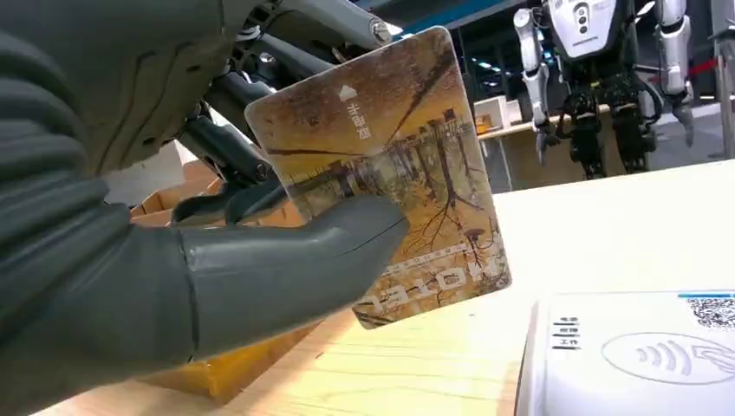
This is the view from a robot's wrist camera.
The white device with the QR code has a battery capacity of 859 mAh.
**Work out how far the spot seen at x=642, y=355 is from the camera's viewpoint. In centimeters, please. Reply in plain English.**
The spot seen at x=642, y=355 sits 12.2 centimeters from the camera.

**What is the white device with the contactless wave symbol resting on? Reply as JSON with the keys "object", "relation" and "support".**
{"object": "white device with contactless symbol", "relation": "on", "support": "table"}

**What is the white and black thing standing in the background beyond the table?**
It is a robot with two arms.

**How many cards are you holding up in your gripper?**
You are holding one card.

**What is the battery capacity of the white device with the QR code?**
859 mAh

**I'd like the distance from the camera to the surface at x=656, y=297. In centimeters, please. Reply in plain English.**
Seen from the camera, the surface at x=656, y=297 lies at a depth of 15.0 centimeters.

